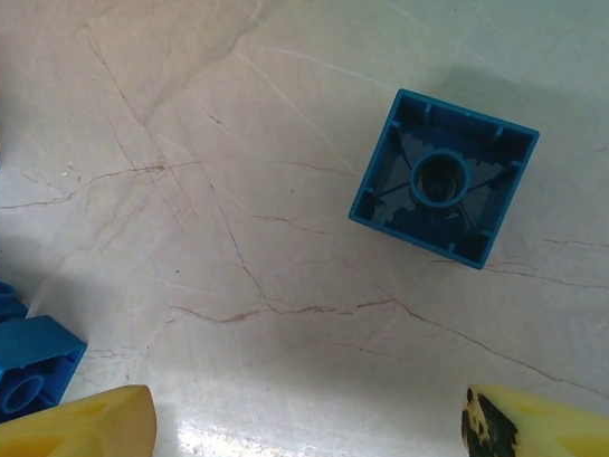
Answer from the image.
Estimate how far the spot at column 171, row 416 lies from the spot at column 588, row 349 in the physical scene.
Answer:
About 4.7 inches.
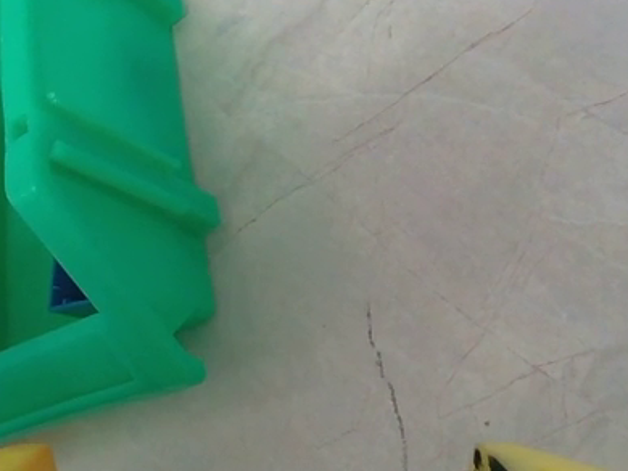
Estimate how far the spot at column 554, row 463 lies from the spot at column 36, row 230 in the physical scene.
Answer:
About 4.5 inches.
